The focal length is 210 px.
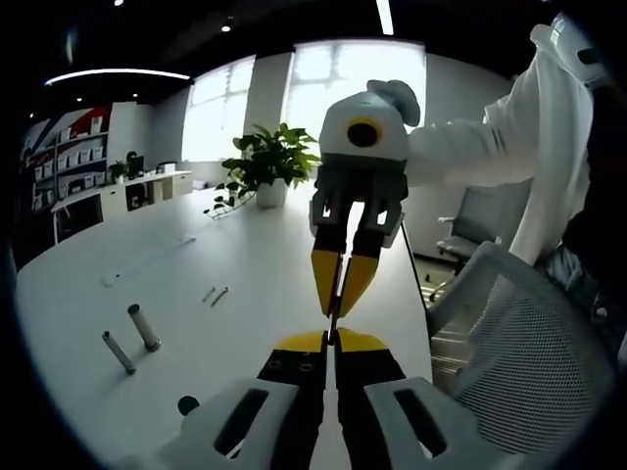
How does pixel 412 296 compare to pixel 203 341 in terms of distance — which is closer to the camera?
pixel 203 341

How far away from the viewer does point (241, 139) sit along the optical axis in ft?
2.38

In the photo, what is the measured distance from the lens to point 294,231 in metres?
0.62

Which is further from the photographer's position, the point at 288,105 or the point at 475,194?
the point at 288,105

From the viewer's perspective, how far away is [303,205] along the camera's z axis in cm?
96.4

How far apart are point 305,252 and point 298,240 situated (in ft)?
0.23

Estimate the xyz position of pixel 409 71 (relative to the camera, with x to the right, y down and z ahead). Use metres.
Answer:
(0.988, -2.011, 1.741)

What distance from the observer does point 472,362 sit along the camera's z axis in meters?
0.20

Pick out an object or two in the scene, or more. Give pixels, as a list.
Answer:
- mesh chair (509, 333)

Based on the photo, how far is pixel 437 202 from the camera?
212.8 cm

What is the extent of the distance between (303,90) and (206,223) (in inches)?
97.89

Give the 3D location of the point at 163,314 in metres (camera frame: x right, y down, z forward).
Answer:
(-0.252, 0.117, 0.230)

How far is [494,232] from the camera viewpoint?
1.58 m

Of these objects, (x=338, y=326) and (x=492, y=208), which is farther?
(x=492, y=208)

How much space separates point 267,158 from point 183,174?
9.259 feet

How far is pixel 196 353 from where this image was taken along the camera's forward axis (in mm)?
191

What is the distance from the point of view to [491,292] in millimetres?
226

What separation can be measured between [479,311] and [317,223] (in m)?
0.28
